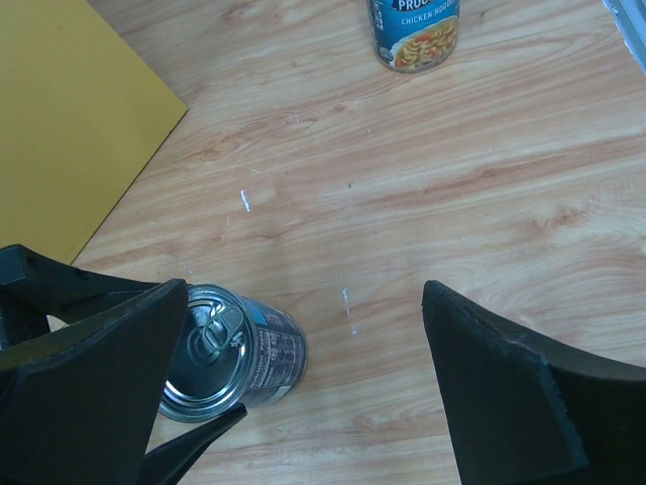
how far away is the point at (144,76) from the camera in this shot 39 centimetres or so.
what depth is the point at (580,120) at It's 34 centimetres away.
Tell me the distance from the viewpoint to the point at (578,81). Depth: 35 centimetres.
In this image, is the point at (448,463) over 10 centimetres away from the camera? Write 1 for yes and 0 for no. 1
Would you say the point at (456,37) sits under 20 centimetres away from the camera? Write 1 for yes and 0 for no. 0
